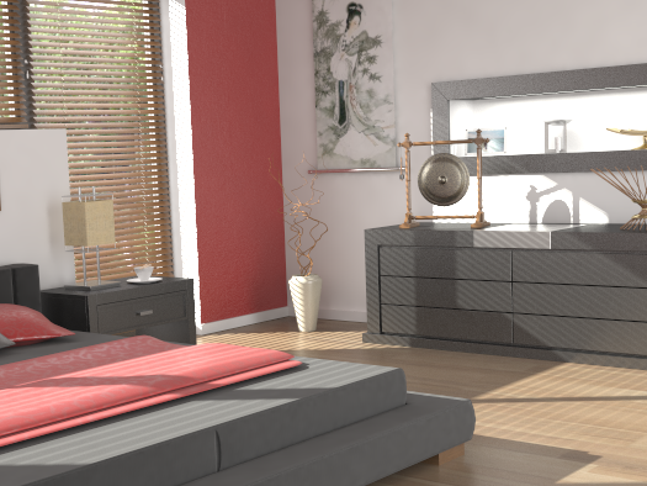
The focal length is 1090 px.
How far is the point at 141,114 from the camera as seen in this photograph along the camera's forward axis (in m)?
6.13

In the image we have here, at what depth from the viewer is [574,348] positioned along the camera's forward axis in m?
5.19

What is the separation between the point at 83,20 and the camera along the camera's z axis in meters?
5.80

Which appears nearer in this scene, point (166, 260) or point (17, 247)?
point (17, 247)

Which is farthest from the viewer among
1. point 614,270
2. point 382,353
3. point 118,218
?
point 118,218

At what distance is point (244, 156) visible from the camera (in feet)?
21.6

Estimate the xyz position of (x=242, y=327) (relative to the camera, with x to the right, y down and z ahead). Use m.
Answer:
(-0.49, 0.51, 6.54)

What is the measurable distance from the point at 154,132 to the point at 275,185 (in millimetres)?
942

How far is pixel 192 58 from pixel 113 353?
275cm

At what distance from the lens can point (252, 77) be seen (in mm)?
6634

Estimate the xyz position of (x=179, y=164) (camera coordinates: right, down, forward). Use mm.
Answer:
(-836, -454, 6308)

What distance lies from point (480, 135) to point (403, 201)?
0.80 meters

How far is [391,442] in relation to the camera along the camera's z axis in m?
3.30

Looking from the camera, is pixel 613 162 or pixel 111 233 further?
pixel 613 162

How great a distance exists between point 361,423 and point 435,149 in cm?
303

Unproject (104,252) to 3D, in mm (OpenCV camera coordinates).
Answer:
(-1210, 49, 5956)

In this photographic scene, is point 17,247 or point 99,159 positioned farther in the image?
point 99,159

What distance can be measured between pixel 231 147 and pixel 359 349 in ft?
5.12

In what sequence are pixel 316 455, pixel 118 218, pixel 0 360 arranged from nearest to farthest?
pixel 316 455, pixel 0 360, pixel 118 218

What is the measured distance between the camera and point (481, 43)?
19.6ft

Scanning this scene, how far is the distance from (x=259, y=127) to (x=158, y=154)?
28.8 inches

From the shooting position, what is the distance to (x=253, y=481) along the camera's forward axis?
2816mm

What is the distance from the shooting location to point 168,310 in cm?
535
